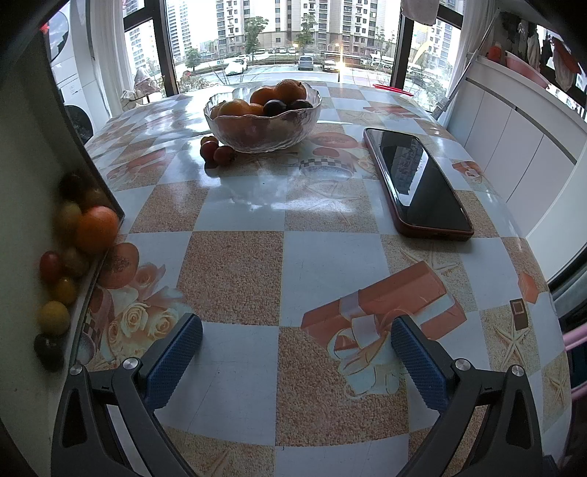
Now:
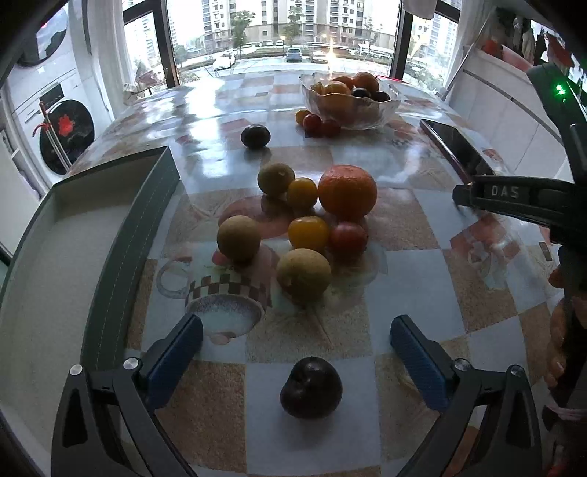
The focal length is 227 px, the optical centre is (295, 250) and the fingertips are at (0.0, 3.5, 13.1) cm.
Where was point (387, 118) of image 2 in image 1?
[306, 133]
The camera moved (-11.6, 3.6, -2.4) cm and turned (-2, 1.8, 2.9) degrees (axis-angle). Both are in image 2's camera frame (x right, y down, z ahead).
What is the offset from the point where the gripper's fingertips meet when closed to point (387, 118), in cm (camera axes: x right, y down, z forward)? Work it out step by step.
In image 1: (306, 133)
Lens distortion: too large to triangulate
Depth by eye ≈ 21.9 cm
Right of the camera ≈ 10.9 cm
Down from the camera ≈ -15.6 cm
From the fingertips = (right, down, depth) - fingertips = (10.9, -15.6, 21.9) - (0.0, 3.5, 13.1) = (10.9, -19.1, 8.8) cm
If I closed now, would that point be between the fingertips? no
